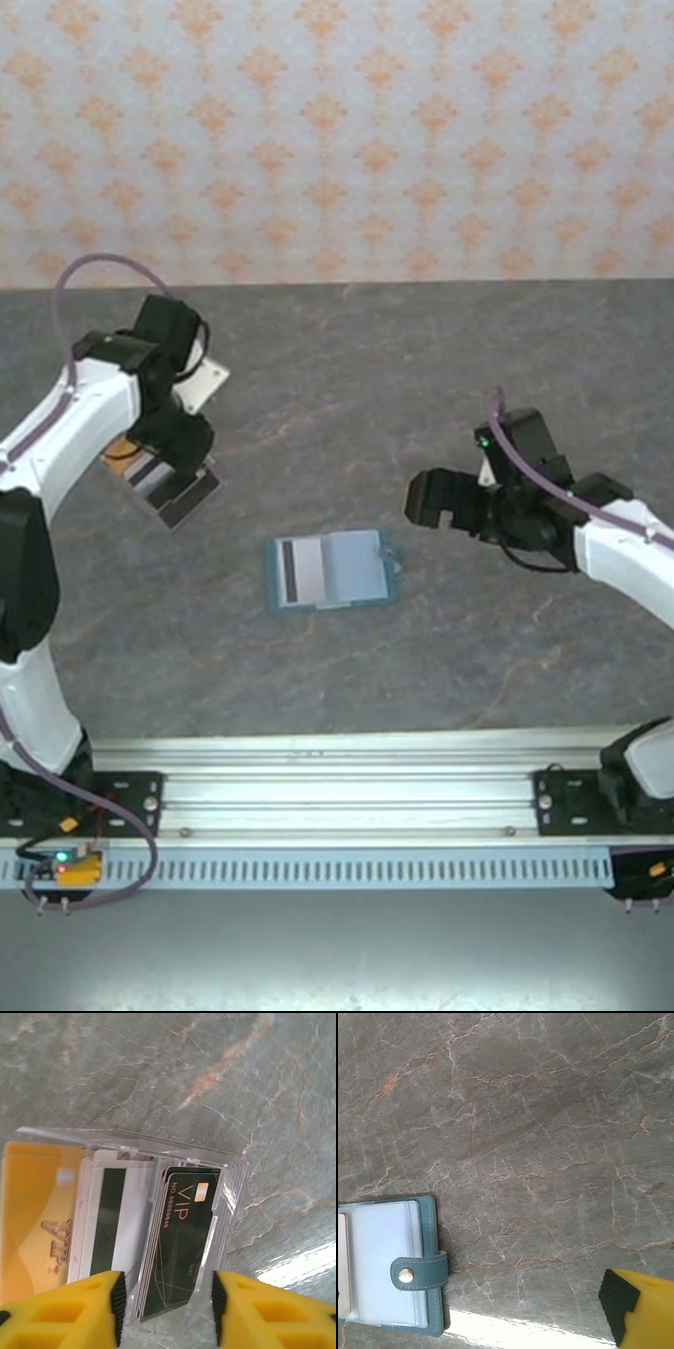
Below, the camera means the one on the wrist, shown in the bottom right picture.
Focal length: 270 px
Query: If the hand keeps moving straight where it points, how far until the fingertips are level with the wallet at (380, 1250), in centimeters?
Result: That'd be 10.3 centimeters.
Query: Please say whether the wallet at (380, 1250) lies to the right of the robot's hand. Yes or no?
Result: No
